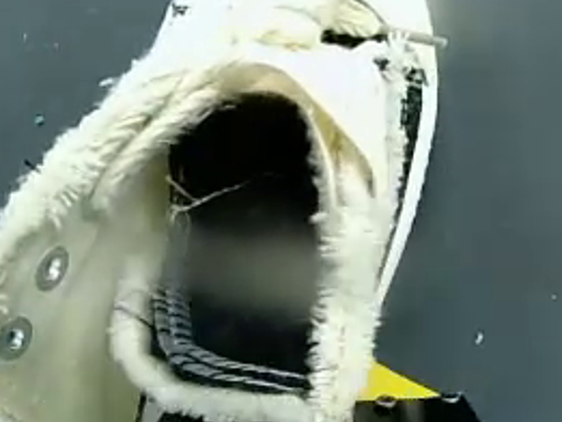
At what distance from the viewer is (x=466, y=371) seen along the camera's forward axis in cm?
17.1

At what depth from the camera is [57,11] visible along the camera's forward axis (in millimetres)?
169

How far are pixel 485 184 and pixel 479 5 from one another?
0.079m

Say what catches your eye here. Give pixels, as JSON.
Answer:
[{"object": "shoe", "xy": [259, 177]}]

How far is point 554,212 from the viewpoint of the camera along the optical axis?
6.70 inches

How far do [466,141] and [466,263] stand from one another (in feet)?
0.162

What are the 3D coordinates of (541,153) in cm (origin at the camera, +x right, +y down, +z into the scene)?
(11.0, -2.4, 17.0)

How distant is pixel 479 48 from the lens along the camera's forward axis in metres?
0.169

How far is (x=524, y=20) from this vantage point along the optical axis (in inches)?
6.66

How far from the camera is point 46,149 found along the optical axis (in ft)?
0.553

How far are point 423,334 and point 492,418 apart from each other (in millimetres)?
56

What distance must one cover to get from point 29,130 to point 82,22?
0.165ft

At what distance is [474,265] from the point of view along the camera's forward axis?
0.170 metres

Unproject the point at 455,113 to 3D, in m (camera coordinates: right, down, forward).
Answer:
(0.069, -0.039, 0.170)

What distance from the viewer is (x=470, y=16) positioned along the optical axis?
6.67 inches
